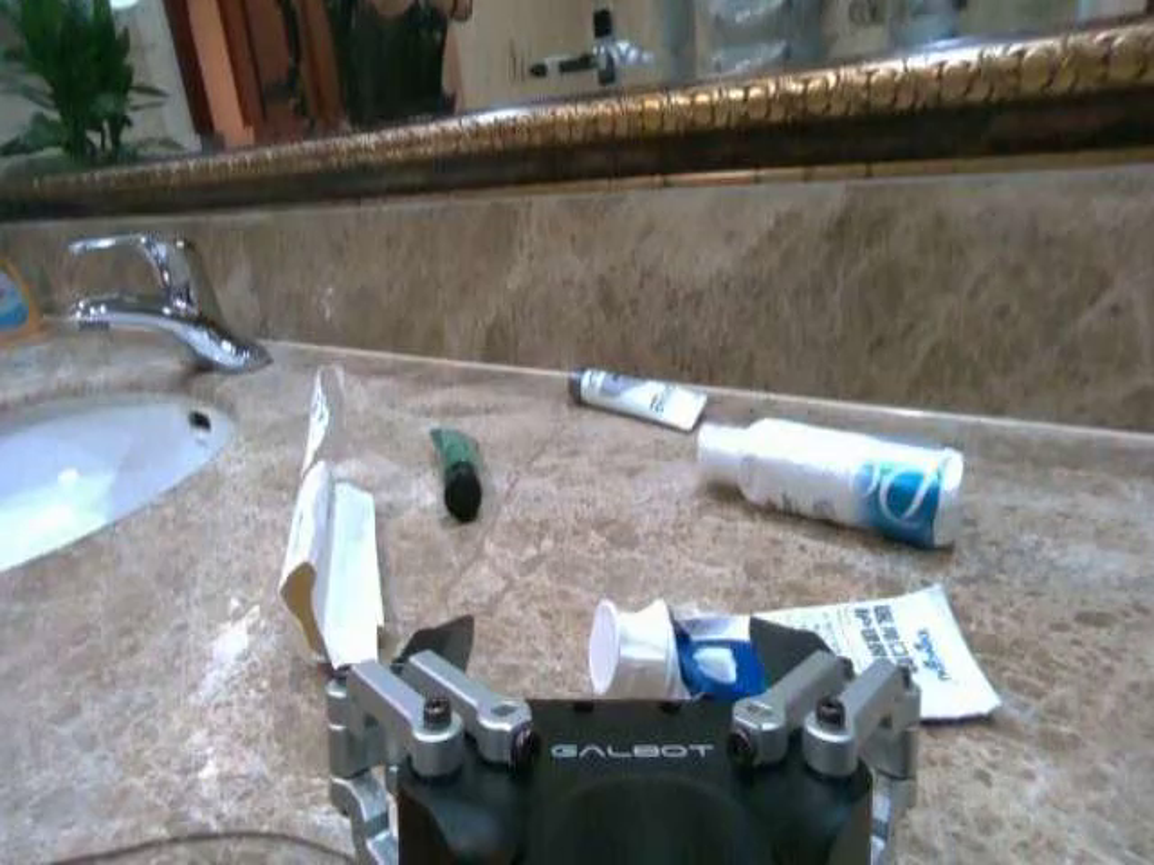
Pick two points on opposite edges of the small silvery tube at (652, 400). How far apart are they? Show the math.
Physical span: about 10.8 cm
Opposite edges: (570, 380), (700, 413)
Span in pixels = sqrt((700 - 570)^2 + (413 - 380)^2) = 134 px
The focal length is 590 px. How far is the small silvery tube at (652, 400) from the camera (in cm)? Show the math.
Depth = focal length * physical span / span in pixels = 590 * 10.8 / 134 = 47.6 cm
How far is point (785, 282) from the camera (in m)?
0.433
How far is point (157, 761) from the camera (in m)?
0.239
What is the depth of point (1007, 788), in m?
0.195
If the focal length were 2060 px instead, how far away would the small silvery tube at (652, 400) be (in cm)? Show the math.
Depth = focal length * physical span / span in pixels = 2060 * 10.8 / 134 = 166.0 cm
